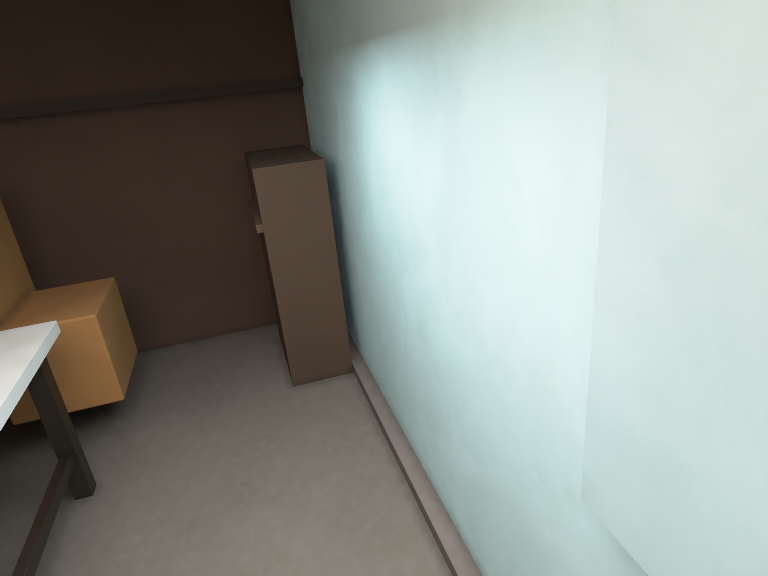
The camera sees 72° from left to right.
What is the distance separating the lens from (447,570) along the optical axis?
5.601 feet

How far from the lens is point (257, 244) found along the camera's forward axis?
10.827 feet

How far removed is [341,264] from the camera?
2.967m

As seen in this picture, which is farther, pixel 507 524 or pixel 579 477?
pixel 507 524

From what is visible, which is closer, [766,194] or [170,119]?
[766,194]

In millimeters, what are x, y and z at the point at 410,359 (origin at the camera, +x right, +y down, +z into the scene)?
(97, 262, 1929)

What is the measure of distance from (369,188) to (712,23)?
159.0cm

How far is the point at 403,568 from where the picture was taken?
172.9cm

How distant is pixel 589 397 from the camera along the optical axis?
0.766 metres

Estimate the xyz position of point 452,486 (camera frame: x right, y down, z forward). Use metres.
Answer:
(0.225, 0.653, 1.734)

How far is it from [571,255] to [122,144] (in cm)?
278.2

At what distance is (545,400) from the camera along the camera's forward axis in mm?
1018

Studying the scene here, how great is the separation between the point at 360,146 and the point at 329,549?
146.3 cm

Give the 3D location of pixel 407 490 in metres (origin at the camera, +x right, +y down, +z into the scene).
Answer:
(0.091, 0.785, 2.042)

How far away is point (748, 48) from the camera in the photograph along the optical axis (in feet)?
1.446

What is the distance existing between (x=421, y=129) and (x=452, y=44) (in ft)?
0.943

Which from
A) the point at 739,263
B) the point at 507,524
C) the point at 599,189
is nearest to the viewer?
the point at 739,263

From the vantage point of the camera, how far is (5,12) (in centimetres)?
254.8

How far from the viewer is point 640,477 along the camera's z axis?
69.0 centimetres

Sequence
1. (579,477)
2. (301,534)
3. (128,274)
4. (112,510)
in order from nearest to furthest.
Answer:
(579,477) < (301,534) < (112,510) < (128,274)

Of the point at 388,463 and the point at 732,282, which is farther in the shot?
the point at 388,463

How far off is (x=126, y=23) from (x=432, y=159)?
2243mm

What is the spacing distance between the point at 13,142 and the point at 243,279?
1.391 meters
